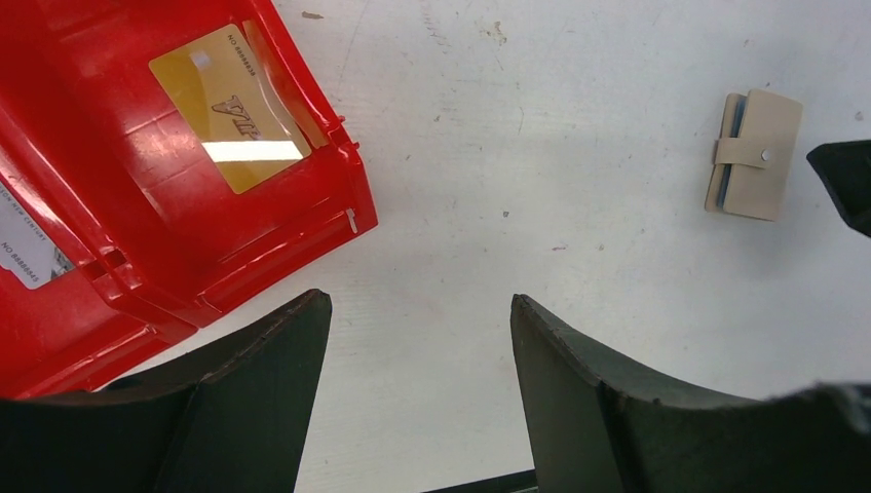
> In the camera's frame, what displacement brings the red tray at (154, 236) to where the gold credit card at (228, 108) is? Give left/right, up/down and forward/back. Use mm.
30mm right, 77mm up, 23mm forward.
> Quick one: left or right to line the gripper up with the white card at (26, 252)?
Left.
> Toward the white card at (26, 252) in the image: is the gold credit card at (228, 108) moved up or down?
Down.
